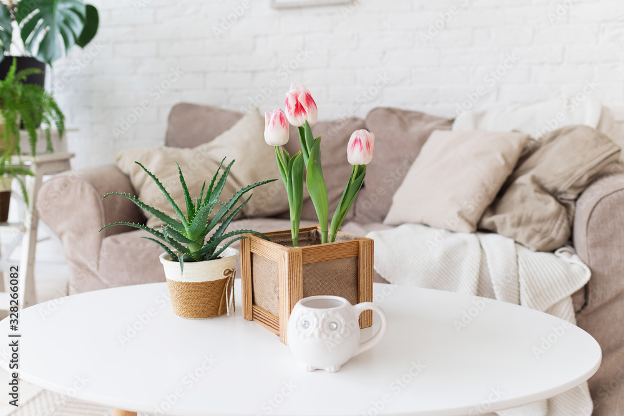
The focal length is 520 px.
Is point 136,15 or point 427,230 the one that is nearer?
point 427,230

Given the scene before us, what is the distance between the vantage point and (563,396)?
137cm

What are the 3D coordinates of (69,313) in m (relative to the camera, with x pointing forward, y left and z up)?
(0.99, 0.46, -0.20)

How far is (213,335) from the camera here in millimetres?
890

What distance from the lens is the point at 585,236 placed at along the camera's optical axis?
154 cm

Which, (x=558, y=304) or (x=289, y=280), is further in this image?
(x=558, y=304)

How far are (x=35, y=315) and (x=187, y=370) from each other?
0.41 m

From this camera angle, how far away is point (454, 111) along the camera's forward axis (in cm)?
242

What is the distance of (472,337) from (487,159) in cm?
107

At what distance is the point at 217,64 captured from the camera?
267cm

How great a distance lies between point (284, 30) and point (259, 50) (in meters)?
0.15

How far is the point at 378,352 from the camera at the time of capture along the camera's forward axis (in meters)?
0.82

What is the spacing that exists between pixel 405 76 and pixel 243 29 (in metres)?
0.84

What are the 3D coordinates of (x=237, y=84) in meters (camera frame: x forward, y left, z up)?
(2.65, 0.38, 0.63)

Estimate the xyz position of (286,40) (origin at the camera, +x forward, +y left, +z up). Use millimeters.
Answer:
(2568, 124, 826)

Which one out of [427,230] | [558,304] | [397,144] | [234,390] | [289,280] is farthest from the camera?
[397,144]

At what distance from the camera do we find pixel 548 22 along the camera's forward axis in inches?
88.4

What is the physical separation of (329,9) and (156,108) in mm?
1048

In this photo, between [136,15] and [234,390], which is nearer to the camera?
[234,390]

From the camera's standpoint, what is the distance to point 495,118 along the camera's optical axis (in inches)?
83.4

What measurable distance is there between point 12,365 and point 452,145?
161cm

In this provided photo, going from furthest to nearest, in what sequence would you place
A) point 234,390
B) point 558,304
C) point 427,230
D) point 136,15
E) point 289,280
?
1. point 136,15
2. point 427,230
3. point 558,304
4. point 289,280
5. point 234,390

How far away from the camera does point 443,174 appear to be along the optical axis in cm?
188
